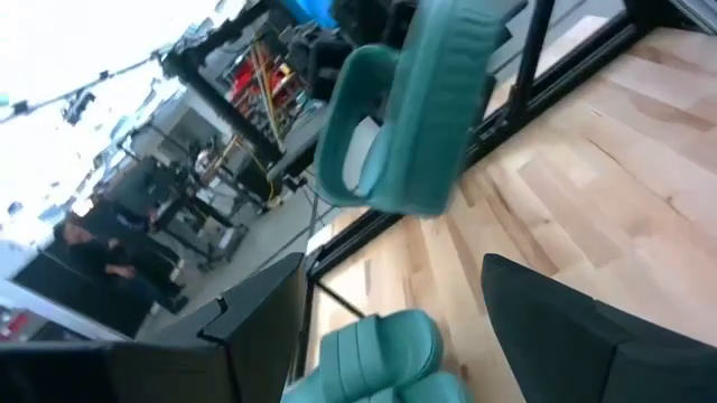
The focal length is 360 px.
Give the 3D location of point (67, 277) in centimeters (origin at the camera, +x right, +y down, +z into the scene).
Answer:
(-307.6, 74.8, 375.2)

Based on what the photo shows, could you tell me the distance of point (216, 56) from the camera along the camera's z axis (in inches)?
35.03

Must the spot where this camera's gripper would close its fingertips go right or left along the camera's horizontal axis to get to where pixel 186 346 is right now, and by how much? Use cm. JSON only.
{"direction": "left", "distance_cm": 3.6}

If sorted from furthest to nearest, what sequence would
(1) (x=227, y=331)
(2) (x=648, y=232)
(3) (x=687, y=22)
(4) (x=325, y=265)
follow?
(4) (x=325, y=265) → (3) (x=687, y=22) → (2) (x=648, y=232) → (1) (x=227, y=331)

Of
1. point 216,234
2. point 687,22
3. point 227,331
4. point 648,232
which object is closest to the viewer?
point 227,331

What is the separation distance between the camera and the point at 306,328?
0.675m

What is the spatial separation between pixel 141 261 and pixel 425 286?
4148 mm

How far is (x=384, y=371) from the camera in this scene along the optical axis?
357 millimetres

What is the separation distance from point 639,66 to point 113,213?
4.367 m

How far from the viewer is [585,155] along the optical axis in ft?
1.532

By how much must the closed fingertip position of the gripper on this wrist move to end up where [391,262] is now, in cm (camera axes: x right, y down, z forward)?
(4.0, 7.8, 50.8)

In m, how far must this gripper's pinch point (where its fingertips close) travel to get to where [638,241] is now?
0.357

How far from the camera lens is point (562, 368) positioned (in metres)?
0.070

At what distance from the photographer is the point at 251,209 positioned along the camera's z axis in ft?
13.962

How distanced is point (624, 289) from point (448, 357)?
0.639ft

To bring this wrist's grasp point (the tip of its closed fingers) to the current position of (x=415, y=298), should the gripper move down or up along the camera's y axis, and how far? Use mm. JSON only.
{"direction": "down", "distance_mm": 115}

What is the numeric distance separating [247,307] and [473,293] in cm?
42.8

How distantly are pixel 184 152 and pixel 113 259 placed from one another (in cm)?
134.7

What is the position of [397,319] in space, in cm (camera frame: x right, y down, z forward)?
(4.0, 12.9, 41.0)

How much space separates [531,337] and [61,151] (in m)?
4.899

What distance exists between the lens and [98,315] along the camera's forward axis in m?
3.876

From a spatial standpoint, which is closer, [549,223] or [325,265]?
[549,223]

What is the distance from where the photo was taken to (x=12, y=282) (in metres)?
3.627

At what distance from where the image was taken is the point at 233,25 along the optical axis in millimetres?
877

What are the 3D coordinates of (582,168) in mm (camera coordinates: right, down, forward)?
(278, -47, 456)

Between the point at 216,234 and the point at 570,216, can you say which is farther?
the point at 216,234

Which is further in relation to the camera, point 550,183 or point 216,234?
point 216,234
